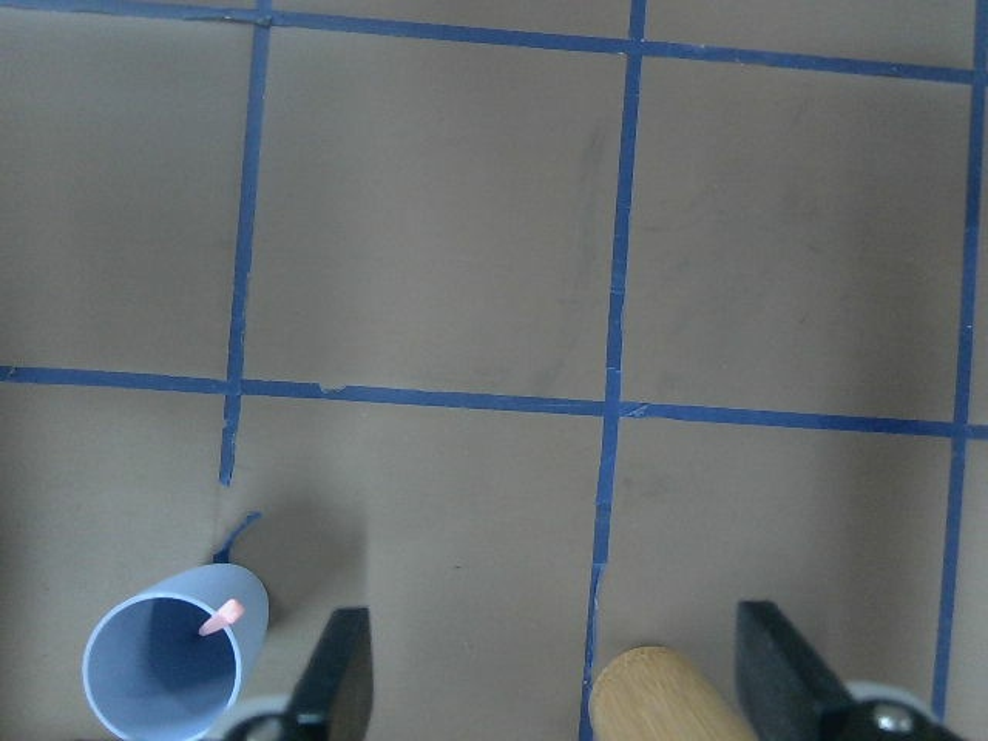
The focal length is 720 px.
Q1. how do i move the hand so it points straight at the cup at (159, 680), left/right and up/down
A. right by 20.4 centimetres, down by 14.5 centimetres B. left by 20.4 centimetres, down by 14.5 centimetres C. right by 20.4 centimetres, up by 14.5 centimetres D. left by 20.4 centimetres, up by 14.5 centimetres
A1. B

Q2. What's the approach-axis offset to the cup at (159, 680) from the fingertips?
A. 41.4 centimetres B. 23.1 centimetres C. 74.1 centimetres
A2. B

